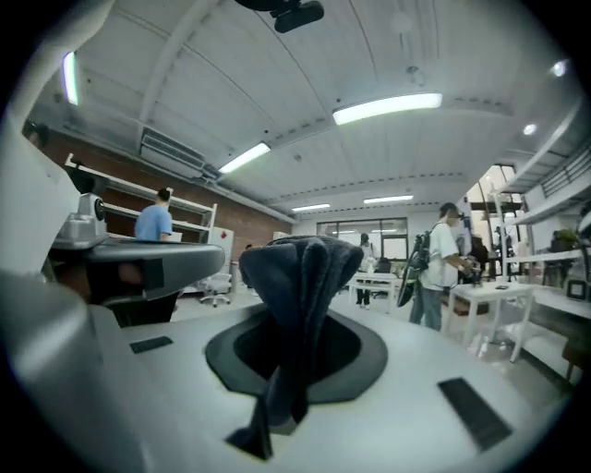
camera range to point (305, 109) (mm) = 1501
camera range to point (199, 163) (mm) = 2330
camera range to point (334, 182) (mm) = 3325
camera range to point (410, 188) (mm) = 3040
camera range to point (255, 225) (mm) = 4537
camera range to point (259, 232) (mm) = 4675
